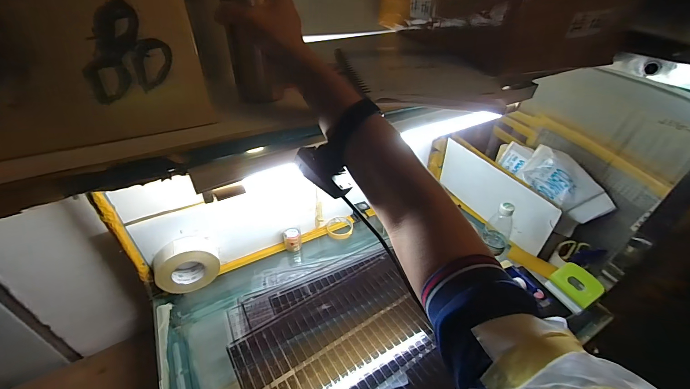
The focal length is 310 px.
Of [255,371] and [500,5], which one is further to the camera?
[255,371]

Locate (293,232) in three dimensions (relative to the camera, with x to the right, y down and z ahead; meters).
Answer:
(-0.154, 0.112, 0.918)

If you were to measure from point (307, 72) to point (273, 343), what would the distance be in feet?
2.029

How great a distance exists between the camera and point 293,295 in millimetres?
812

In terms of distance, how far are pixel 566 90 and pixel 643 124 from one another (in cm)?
20.5

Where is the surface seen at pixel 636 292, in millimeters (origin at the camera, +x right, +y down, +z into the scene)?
(795, 267, 837)

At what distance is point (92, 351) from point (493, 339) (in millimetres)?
1142

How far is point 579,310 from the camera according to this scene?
30.55 inches

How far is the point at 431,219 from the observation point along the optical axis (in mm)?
273

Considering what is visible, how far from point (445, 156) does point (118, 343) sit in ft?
4.010

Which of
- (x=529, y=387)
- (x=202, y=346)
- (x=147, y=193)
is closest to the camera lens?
(x=529, y=387)

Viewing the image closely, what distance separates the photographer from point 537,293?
0.793m

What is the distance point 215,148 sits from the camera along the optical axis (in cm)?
35.1

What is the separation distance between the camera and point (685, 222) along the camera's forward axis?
695 millimetres

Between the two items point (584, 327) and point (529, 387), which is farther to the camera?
point (584, 327)

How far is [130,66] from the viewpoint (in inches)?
11.22

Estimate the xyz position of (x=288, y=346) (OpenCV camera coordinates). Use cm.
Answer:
(-12.9, 35.0, 70.7)

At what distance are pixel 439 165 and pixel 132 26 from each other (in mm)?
1050

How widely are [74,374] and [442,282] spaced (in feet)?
3.851

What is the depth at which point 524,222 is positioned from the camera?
91.7cm

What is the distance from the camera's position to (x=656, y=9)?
707 millimetres

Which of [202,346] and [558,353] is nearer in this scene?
[558,353]

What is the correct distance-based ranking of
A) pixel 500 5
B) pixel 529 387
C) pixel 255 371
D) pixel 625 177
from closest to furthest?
pixel 529 387, pixel 500 5, pixel 255 371, pixel 625 177
